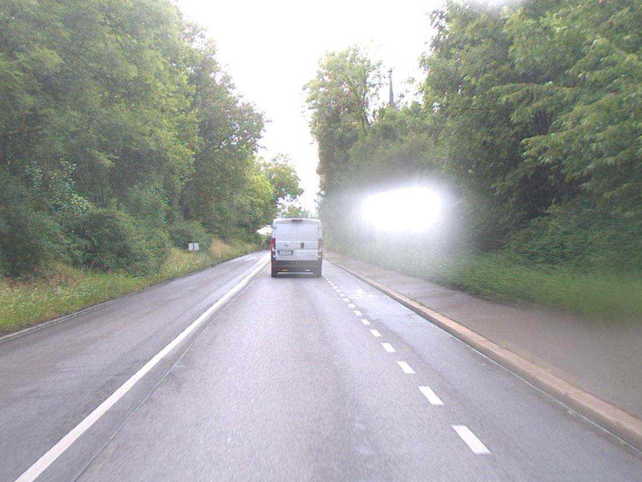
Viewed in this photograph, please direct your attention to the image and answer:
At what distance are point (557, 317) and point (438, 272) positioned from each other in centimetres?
1130

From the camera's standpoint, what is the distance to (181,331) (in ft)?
50.5

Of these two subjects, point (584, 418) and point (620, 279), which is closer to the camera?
point (584, 418)

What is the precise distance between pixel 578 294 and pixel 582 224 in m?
3.58

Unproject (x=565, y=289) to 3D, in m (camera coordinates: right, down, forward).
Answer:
(4.00, 0.76, 15.08)

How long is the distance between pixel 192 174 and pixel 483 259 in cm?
5107

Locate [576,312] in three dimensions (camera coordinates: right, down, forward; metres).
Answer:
(3.92, 1.04, 14.15)

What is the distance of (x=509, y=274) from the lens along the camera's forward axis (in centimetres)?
1854

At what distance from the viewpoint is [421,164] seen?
33.4 metres

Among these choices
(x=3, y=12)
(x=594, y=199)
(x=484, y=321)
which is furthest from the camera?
(x=3, y=12)

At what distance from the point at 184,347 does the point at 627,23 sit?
27.7 ft

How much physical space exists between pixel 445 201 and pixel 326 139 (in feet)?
132

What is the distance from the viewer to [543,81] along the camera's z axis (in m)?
18.0

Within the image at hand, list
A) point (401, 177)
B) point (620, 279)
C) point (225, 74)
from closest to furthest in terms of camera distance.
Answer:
point (620, 279) < point (401, 177) < point (225, 74)

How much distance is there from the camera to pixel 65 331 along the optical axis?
17031 mm

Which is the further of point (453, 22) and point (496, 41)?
point (496, 41)

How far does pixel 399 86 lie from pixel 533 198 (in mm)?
29007

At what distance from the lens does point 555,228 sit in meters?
18.6

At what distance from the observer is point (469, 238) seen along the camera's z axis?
1161 inches

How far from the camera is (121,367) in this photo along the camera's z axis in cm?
1126

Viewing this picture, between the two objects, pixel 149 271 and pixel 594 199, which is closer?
pixel 594 199

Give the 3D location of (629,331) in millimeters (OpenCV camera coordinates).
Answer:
(4058, 1137, 12147)

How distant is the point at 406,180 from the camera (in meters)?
33.3
